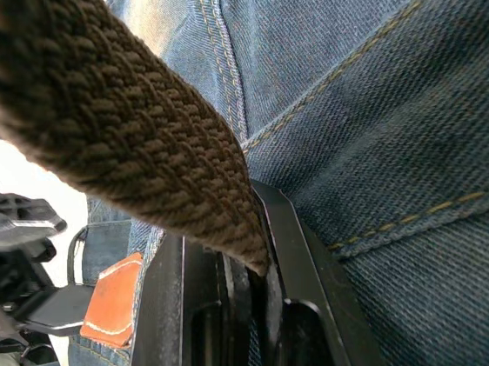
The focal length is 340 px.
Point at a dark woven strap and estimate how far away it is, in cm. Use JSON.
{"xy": [56, 73], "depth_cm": 5.2}
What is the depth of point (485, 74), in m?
0.064
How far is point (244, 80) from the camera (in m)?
0.117
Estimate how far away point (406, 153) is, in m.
0.072
